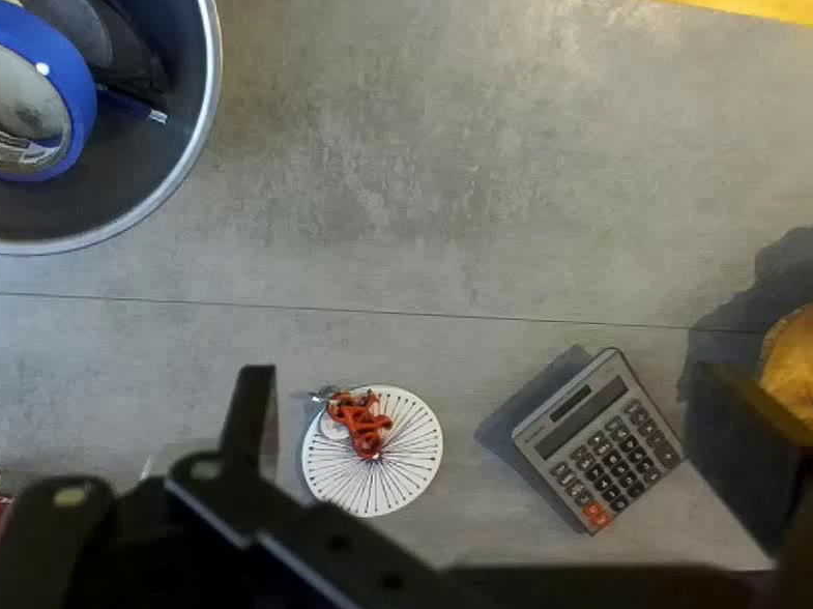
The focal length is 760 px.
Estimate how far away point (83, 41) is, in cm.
42.2
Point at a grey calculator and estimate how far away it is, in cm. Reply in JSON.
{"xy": [600, 441], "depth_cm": 57.2}
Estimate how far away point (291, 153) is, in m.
0.475
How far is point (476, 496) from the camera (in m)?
0.585
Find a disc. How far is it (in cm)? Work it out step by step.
Position in the image: (385, 483)
Opposite edges: (312, 491), (433, 412)
Size in the image = sqrt((433 - 312)**2 + (491 - 412)**2) = 145 px
Real size ~ 10.3 cm
Distance = focal length * real size / size in the image = 760 * 10.3 / 145 = 54.0 cm
